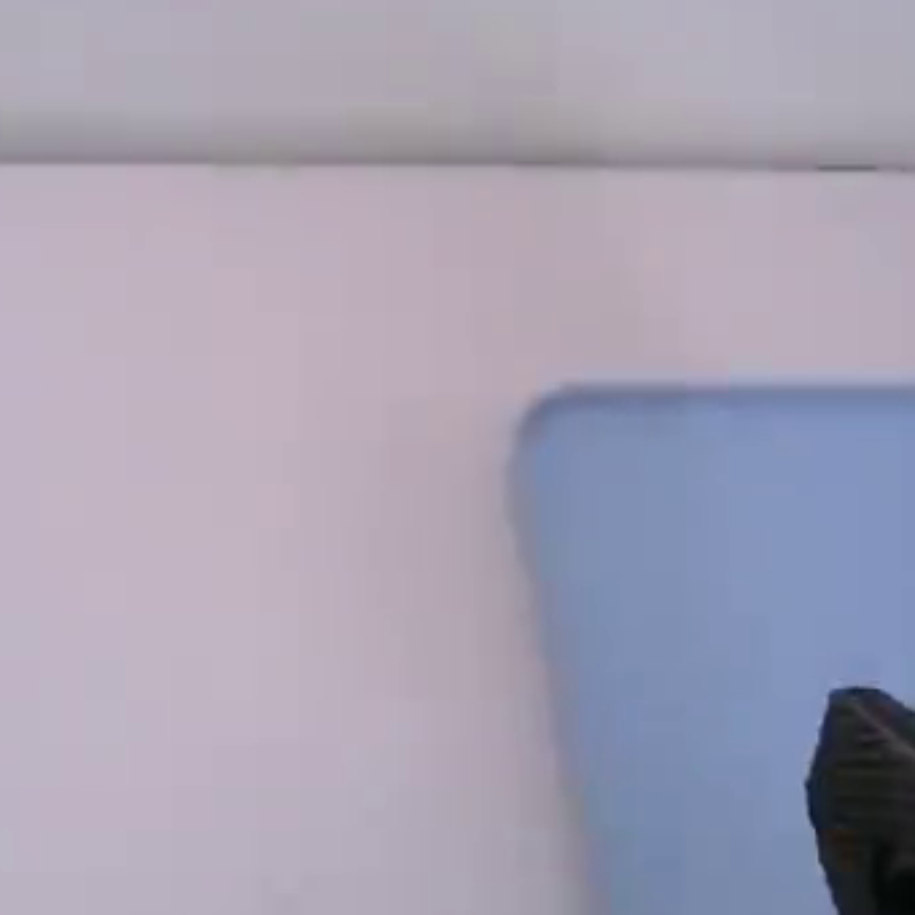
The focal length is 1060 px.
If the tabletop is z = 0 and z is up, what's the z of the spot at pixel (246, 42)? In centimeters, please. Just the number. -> 5.8
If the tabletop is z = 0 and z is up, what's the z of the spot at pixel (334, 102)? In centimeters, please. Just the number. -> 2.5
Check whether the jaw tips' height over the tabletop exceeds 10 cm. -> yes
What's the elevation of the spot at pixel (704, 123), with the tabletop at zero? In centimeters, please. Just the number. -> 1.8
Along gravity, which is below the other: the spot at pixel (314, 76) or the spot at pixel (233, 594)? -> spot at pixel (233, 594)
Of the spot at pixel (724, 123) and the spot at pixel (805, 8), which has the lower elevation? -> spot at pixel (724, 123)
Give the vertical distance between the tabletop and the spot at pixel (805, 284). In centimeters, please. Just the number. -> 0.0
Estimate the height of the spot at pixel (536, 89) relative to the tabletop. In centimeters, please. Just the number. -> 3.6
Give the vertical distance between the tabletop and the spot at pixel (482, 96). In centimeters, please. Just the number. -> 3.1
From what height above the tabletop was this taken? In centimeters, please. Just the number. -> 32.3
